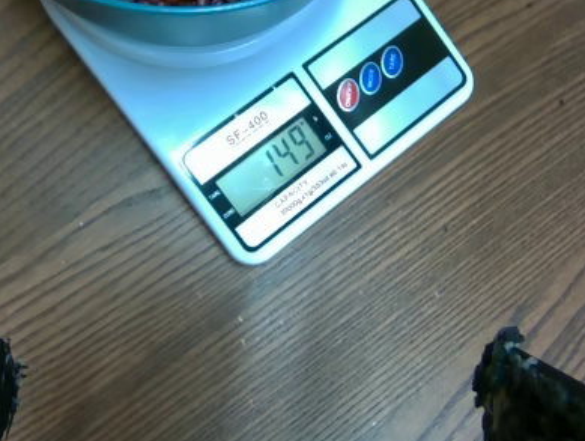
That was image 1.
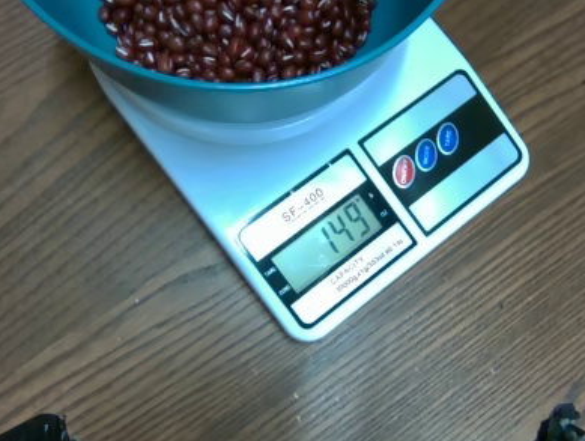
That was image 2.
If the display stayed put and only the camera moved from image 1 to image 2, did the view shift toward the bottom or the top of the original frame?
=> the top
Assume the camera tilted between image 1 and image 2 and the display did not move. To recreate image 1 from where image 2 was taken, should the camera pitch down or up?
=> down
